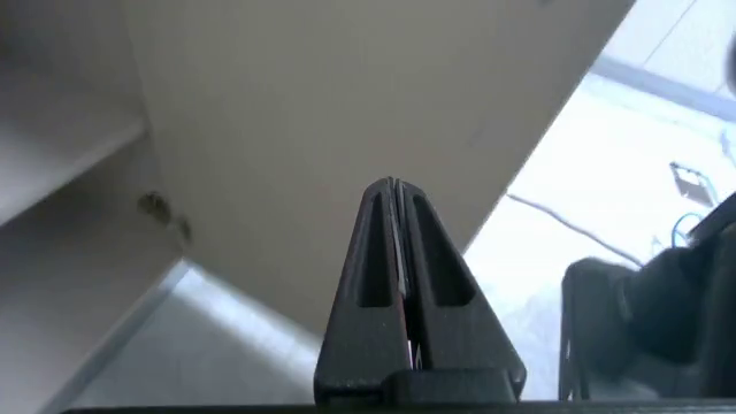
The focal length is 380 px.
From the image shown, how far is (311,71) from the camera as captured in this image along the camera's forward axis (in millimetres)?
326

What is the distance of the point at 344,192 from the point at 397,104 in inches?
4.83

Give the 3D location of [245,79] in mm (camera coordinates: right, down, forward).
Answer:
(-119, -130, 361)

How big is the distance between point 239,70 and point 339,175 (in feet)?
0.46

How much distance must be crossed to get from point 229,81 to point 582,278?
0.39m

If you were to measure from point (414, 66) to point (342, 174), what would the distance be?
0.14 metres

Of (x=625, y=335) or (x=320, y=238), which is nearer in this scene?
(x=625, y=335)

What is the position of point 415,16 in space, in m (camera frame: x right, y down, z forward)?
(0.034, -0.140, 0.263)

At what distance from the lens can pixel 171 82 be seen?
405mm

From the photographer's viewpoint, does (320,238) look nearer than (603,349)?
No

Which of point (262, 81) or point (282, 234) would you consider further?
point (282, 234)

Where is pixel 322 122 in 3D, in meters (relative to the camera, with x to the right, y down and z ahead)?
(-0.043, -0.086, 0.355)

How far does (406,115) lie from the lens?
31.2 cm

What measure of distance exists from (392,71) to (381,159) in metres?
0.08

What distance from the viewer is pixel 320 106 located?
1.129ft

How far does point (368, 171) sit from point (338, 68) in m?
0.10

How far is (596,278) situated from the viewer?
348 mm

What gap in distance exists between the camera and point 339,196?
0.41 metres

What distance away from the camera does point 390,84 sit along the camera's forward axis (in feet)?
0.99

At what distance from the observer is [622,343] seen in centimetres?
31.0

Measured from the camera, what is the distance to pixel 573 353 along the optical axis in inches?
12.33
